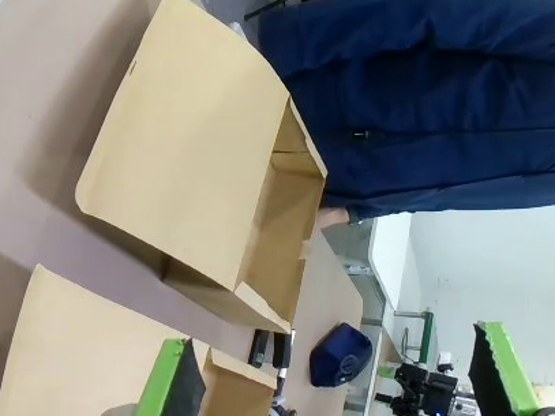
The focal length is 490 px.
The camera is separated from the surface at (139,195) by 392 millimetres.
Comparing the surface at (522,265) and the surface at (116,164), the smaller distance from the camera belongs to the surface at (116,164).
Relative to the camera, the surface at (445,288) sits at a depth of 3974 millimetres.
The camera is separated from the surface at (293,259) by 665 millimetres.
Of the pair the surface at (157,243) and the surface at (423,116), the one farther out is the surface at (423,116).
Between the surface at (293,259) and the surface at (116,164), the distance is 339 millimetres.
